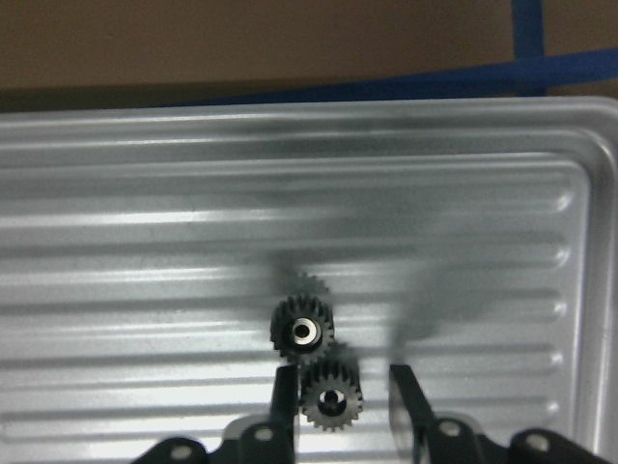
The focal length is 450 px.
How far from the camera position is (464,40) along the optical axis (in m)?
0.146

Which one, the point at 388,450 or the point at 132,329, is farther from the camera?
the point at 132,329

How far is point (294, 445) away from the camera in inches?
4.42

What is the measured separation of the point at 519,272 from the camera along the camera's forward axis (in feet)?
0.506

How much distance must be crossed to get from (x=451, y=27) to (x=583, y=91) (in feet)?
0.162

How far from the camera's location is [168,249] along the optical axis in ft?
0.500

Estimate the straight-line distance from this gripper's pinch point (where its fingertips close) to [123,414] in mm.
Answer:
80

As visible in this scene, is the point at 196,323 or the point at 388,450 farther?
the point at 196,323

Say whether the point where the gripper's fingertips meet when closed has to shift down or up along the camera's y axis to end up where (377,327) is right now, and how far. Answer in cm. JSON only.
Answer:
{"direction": "up", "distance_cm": 2.6}

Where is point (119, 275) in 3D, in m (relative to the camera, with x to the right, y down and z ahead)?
(-0.067, 0.016, 0.154)

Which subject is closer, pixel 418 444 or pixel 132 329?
pixel 418 444

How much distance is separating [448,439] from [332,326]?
5.3 cm

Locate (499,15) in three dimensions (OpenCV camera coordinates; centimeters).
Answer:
(6.0, -6.9, 14.5)

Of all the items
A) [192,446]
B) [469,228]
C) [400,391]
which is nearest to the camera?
[192,446]

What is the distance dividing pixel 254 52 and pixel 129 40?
0.041 metres

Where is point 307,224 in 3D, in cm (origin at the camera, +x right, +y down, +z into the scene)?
(-0.2, -0.1, 15.1)

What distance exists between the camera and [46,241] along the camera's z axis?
0.152 meters

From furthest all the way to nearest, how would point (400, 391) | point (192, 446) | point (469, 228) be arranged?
1. point (469, 228)
2. point (400, 391)
3. point (192, 446)

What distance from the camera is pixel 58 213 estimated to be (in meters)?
0.150

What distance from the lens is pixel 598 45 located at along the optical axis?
0.146 metres

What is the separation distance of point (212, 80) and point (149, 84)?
0.069ft

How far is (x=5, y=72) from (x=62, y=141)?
3.2 cm

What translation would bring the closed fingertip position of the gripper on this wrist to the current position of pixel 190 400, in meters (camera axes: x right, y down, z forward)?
(-0.055, 0.002, 0.001)

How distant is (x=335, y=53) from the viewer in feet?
0.479

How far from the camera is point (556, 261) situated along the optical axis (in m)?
0.154

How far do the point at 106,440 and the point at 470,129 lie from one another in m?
0.168

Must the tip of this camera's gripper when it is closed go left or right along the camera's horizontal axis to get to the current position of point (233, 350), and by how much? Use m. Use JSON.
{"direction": "left", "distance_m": 0.040}
